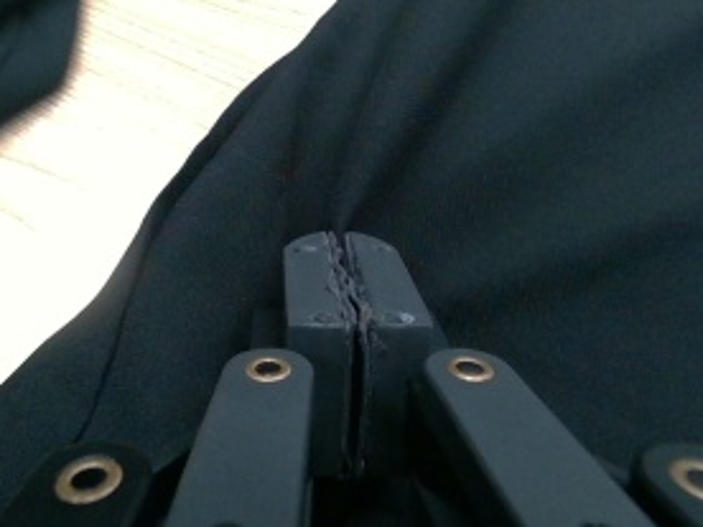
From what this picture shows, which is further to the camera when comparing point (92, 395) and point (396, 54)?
point (396, 54)

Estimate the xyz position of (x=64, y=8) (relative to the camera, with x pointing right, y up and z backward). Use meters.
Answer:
(-0.095, 0.084, -0.171)

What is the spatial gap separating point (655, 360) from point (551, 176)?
0.053 meters

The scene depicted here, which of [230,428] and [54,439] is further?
[54,439]

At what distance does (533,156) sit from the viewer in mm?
149

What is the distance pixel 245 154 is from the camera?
13.7cm

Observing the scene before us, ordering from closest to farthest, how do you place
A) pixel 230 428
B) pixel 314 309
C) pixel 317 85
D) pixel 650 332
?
pixel 230 428, pixel 314 309, pixel 650 332, pixel 317 85

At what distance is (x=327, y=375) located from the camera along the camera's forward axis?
0.080 meters

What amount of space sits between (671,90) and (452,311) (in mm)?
110

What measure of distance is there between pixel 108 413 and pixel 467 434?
2.44 inches

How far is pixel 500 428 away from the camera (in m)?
0.063

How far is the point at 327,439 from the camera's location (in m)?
0.081

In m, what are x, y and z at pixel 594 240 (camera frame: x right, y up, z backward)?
(0.054, 0.005, -0.130)

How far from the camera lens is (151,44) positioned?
16.7cm

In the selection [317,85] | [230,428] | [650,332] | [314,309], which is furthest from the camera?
[317,85]

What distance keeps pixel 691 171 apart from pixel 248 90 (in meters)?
0.119

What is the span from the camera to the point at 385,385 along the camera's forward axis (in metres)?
0.081

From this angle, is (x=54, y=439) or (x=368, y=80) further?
(x=368, y=80)

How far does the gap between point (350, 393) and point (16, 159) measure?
121 millimetres

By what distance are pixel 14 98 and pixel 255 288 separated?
0.337 feet

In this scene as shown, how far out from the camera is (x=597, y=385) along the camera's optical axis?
109 millimetres

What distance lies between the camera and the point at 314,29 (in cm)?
16.9

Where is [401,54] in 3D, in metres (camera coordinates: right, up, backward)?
(0.014, 0.062, -0.166)
